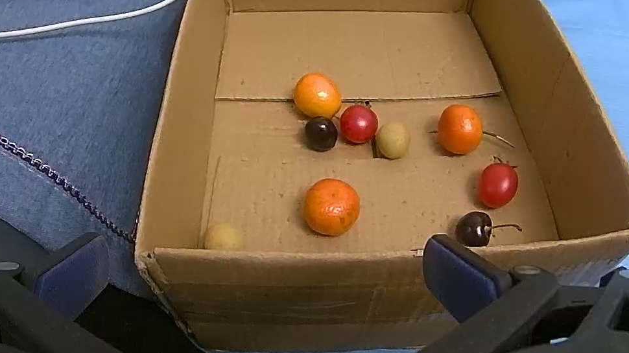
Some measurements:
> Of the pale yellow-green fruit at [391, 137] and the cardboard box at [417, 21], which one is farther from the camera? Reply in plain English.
The cardboard box lies farther out.
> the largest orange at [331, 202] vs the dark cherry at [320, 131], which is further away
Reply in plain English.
Probably the dark cherry.
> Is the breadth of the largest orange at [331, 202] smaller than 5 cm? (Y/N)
Y
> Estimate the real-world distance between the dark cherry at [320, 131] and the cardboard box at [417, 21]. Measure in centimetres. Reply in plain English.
Estimated: 19.8 cm.
